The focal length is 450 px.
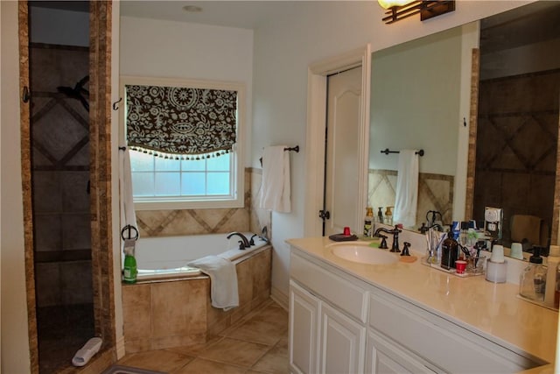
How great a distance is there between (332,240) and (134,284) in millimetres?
1391

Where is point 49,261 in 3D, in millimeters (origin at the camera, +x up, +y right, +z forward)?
(-605, -1875, 3654)

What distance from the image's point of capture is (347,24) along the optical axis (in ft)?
9.35

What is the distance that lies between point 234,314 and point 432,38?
8.07 ft

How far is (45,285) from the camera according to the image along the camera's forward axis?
364 cm

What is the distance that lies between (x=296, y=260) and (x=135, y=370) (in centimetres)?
128

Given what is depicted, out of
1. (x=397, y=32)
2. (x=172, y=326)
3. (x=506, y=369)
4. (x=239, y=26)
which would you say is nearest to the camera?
(x=506, y=369)

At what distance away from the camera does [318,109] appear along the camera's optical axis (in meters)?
3.29

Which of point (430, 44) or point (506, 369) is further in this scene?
point (430, 44)

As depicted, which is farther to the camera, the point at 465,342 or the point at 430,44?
the point at 430,44

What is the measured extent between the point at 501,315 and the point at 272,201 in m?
2.48

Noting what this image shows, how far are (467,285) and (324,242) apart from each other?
920 mm

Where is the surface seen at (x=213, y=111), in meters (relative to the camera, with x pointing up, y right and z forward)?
(0.76, -0.68, 4.54)

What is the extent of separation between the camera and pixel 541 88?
1.70m

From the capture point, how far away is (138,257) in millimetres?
4234

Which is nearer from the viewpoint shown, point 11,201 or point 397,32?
point 11,201

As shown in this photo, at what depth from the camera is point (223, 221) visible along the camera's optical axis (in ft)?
15.3

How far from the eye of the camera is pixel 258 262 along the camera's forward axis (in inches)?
152

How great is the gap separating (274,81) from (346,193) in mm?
1504

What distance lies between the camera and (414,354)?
5.25ft

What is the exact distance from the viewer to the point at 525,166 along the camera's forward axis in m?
1.76

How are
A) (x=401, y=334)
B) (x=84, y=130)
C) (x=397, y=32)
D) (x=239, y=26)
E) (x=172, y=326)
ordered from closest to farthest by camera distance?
(x=401, y=334)
(x=397, y=32)
(x=172, y=326)
(x=84, y=130)
(x=239, y=26)

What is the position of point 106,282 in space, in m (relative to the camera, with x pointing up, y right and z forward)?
(-0.60, -1.10, 2.85)
